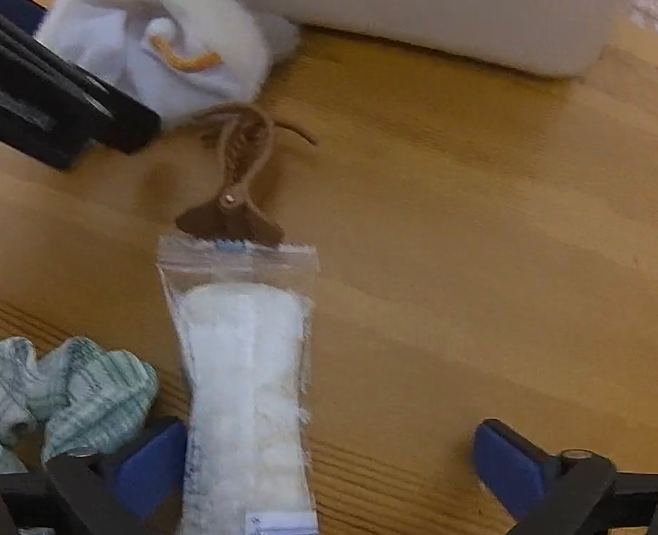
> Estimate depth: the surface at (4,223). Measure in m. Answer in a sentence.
The depth of the surface at (4,223) is 0.198 meters.
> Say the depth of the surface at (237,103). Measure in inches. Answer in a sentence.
The surface at (237,103) has a depth from the camera of 7.6 inches.
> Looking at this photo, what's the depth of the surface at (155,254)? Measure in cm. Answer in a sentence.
From the lens, the surface at (155,254) is about 18.7 centimeters away.
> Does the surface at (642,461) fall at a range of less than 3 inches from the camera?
No.
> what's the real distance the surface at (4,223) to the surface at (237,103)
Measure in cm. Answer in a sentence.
The direct distance between the surface at (4,223) and the surface at (237,103) works out to 11.5 centimeters.
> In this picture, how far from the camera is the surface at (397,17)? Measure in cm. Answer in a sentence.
The distance from the camera to the surface at (397,17) is 21.1 centimeters.
